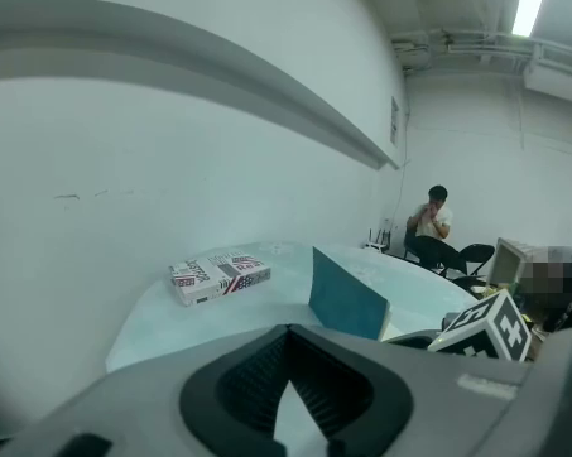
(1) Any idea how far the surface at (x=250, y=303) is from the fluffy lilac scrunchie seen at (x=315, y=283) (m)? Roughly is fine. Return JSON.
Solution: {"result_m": null}
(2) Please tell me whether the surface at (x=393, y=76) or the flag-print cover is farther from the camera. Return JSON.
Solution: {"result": "surface at (x=393, y=76)"}
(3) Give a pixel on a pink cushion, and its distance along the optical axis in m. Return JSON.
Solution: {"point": null, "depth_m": null}
